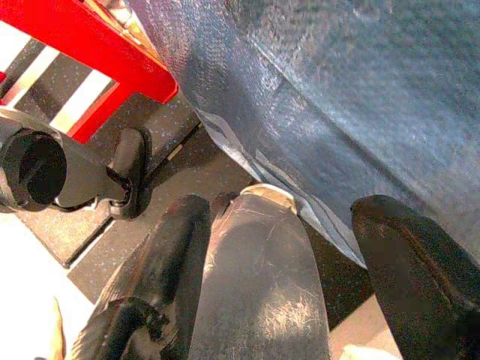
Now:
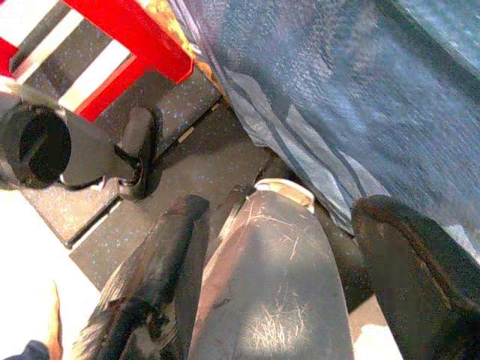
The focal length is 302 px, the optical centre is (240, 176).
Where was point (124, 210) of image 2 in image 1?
[118, 229]
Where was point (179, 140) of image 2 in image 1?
[168, 158]
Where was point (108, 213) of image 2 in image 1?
[102, 233]
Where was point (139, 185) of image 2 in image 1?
[130, 205]
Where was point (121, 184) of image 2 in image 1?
[112, 204]
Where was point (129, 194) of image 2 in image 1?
[120, 214]
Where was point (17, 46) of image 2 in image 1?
[4, 71]
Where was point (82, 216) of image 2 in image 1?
[78, 237]
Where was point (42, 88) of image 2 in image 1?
[32, 113]
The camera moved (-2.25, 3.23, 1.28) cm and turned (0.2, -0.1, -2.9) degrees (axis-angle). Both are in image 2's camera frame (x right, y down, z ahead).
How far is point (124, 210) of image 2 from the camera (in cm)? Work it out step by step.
In image 1: (118, 229)
Lens distortion: small
Corrected for the turn = (118, 229) rotated by (-0.2, 0.1, 2.9) degrees = (116, 224)
Shift in y = 224 - 210 = 14 px
Pixels from centre = 224 - 176 = 48 px
Depth = (focal length * move down - pixels from centre * move ahead) / shift = (302 * 3.23 - 48 * 1.28) / 14 = (975.46 - 61.44) / 14 = 914.02 / 14 = 65.3 cm
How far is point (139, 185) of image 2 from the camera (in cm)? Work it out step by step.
In image 1: (130, 205)
Lens distortion: small
Corrected for the turn = (130, 205) rotated by (-0.2, 0.1, 2.9) degrees = (129, 200)
Shift in y = 200 - 185 = 15 px
Pixels from centre = 200 - 176 = 24 px
Depth = (focal length * move down - pixels from centre * move ahead) / shift = (302 * 3.23 - 24 * 1.28) / 15 = (975.46 - 30.72) / 15 = 944.74 / 15 = 63.0 cm
